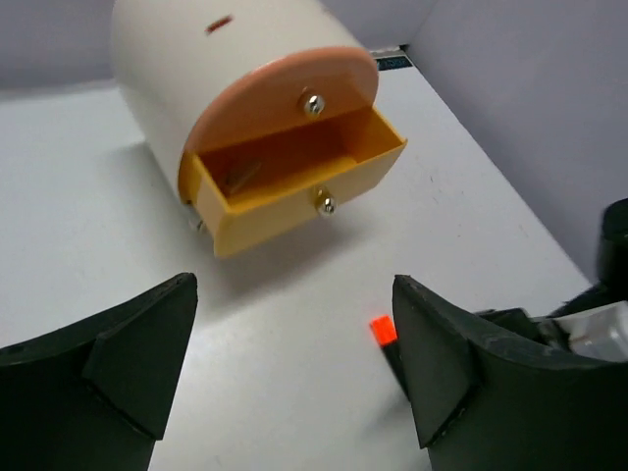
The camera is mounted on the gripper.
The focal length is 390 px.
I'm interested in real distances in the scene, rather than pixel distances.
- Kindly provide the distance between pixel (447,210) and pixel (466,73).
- About 326 mm, straight-line.
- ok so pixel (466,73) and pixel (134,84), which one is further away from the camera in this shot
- I think pixel (466,73).
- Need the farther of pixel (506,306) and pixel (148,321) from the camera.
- That's pixel (506,306).
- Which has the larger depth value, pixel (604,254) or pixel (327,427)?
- It's pixel (327,427).
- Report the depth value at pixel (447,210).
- Close to 632 mm.
